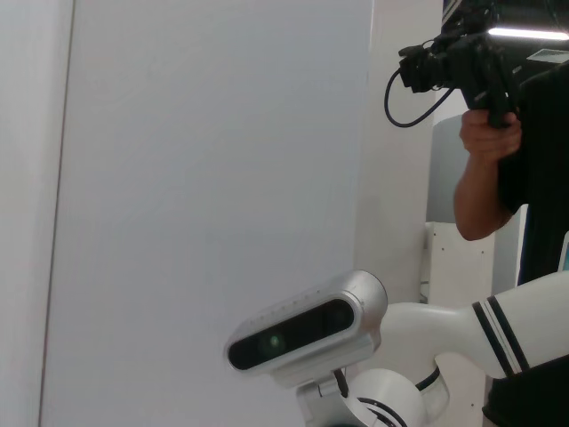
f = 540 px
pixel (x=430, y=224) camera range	160.3 cm
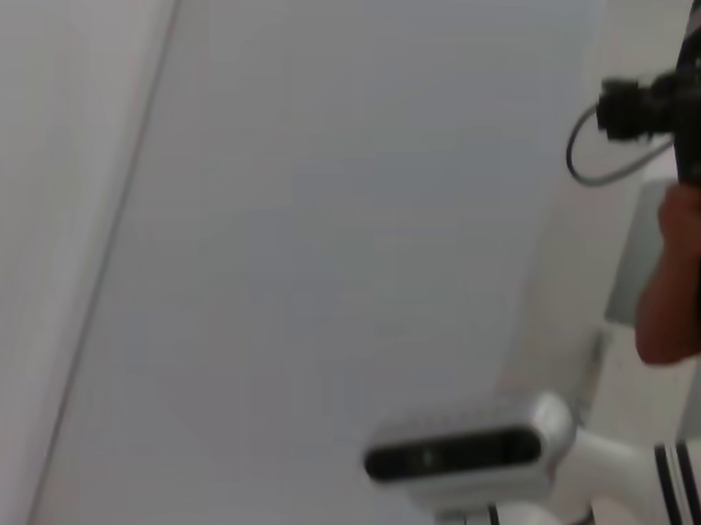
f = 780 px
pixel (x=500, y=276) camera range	71.0 cm
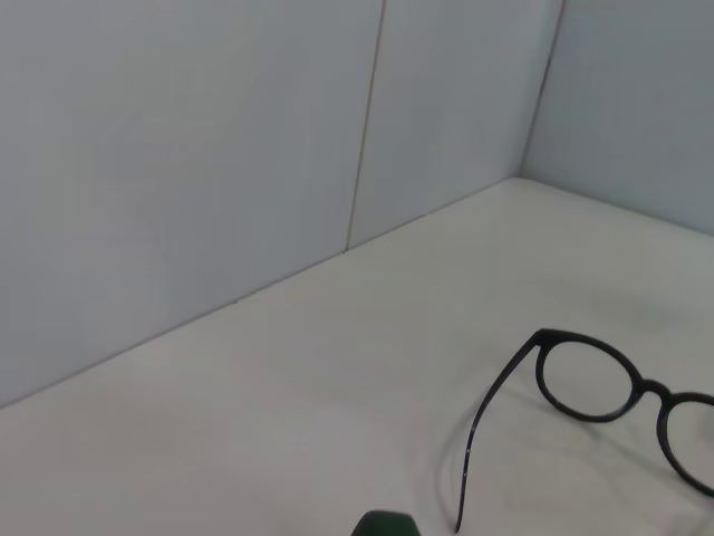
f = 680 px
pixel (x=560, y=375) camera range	47.1 cm
